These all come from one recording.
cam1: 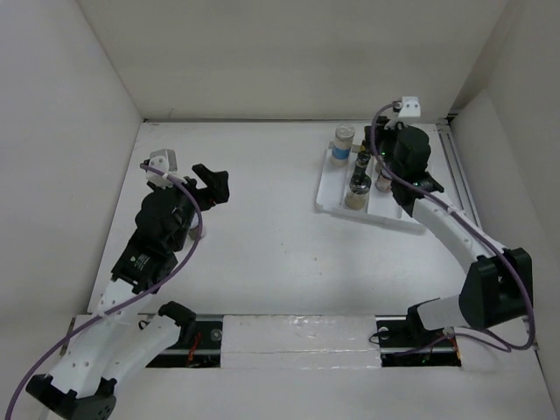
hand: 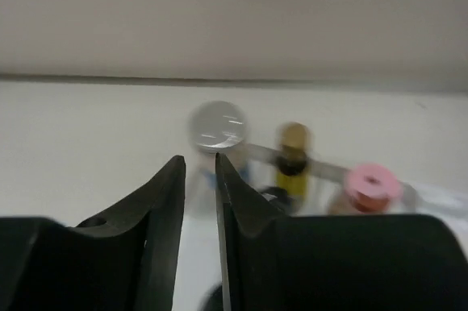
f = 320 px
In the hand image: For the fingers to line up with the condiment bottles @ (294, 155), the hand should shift eight centimetres to the right.
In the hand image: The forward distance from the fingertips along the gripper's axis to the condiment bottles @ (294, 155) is nine centimetres.
